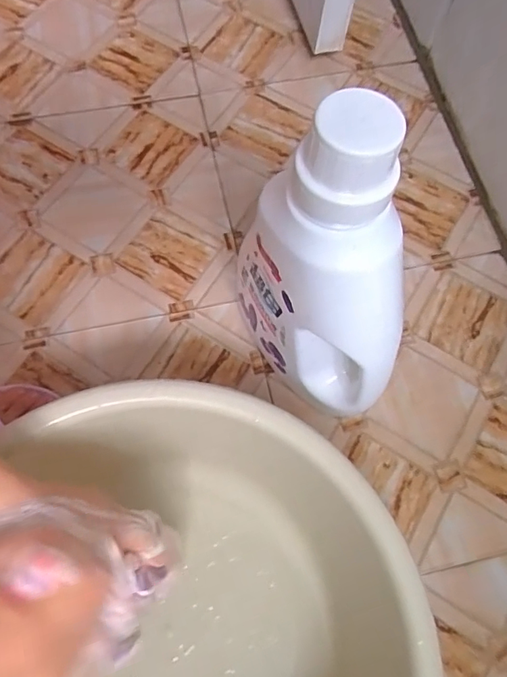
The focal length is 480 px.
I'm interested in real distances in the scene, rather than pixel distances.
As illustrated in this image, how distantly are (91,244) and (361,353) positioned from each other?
351mm

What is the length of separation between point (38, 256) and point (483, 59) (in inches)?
20.52

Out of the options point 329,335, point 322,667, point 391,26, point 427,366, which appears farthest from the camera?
point 391,26

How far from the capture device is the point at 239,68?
64.0cm

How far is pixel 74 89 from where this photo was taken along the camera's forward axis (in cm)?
62.6

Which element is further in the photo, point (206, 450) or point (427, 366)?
point (427, 366)

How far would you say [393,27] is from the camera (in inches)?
26.20

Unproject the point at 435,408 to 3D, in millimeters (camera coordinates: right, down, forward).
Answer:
(184, 71, 489)

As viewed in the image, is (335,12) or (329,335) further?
(335,12)

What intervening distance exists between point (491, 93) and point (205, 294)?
37.8 cm

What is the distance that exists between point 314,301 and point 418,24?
1.729 ft

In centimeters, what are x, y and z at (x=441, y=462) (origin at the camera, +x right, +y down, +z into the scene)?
(18.2, 12.0, 46.9)

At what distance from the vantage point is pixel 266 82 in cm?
63.2

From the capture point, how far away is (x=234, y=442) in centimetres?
45.6

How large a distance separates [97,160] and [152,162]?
0.07 m

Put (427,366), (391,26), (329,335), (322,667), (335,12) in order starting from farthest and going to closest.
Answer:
(391,26) > (335,12) > (427,366) > (322,667) > (329,335)

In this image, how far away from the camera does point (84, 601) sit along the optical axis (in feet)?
0.74

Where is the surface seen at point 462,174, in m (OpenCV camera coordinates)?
(0.251, -0.197, 0.580)

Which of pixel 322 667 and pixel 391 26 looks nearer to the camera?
pixel 322 667

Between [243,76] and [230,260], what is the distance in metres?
0.28

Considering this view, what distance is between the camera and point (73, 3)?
67.0cm

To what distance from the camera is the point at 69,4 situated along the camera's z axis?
671 mm

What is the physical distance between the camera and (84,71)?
2.074 feet
